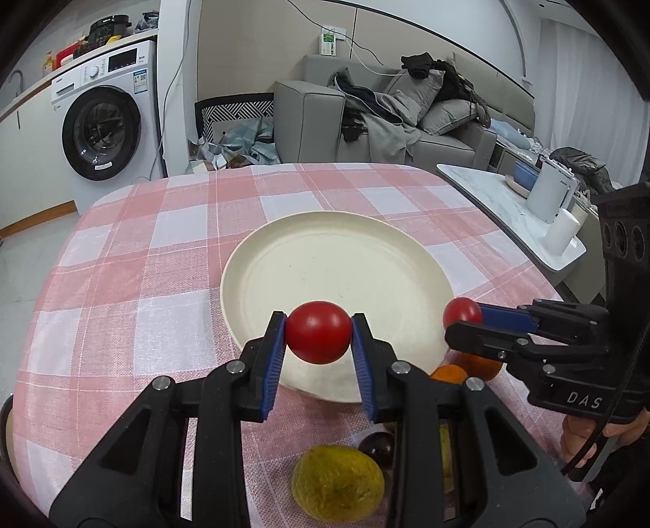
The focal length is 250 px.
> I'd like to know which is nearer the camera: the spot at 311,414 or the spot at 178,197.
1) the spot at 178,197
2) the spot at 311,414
2)
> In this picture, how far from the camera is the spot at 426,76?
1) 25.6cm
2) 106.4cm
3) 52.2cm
2)
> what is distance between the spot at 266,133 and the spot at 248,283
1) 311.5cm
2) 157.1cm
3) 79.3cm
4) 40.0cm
2)
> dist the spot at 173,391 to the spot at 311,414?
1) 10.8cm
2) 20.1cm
1)
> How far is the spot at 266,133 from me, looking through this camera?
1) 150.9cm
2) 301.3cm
1)
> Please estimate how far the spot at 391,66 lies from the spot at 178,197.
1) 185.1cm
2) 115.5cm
1)
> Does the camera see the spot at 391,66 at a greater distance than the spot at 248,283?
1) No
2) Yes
2)
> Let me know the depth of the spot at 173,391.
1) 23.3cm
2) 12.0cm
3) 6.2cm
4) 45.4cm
3)
